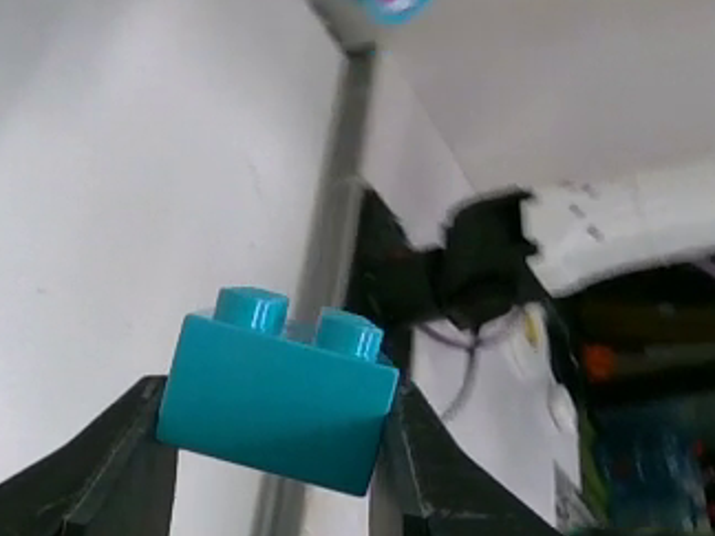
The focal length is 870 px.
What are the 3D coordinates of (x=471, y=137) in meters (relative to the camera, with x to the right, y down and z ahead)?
(0.120, -0.139, 0.951)

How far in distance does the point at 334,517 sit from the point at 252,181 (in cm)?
23.9

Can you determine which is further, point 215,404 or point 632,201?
point 632,201

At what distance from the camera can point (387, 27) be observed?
853 millimetres

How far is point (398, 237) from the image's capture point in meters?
0.766

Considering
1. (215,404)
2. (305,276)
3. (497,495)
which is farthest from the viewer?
(305,276)

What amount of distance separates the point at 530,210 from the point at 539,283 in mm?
52

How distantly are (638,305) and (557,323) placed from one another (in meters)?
3.363

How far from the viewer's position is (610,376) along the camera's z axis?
4448 millimetres

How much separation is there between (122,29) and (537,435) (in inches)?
27.82

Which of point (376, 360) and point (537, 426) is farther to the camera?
point (537, 426)

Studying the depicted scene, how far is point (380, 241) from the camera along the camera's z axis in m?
0.732

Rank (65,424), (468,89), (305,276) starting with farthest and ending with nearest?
(468,89)
(305,276)
(65,424)

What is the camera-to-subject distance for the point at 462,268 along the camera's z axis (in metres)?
0.648

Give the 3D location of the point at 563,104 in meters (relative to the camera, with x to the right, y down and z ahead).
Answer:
(0.208, -0.165, 0.906)

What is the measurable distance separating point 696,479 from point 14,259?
4403 millimetres

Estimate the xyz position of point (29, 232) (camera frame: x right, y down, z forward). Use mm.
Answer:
(-160, -17, 413)

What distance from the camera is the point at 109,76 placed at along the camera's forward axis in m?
0.497

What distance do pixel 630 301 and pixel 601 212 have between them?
13.012ft

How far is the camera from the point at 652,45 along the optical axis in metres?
0.841

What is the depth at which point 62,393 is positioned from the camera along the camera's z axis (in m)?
0.407

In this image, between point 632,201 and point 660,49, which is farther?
point 660,49

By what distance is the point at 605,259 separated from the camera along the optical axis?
0.612 m
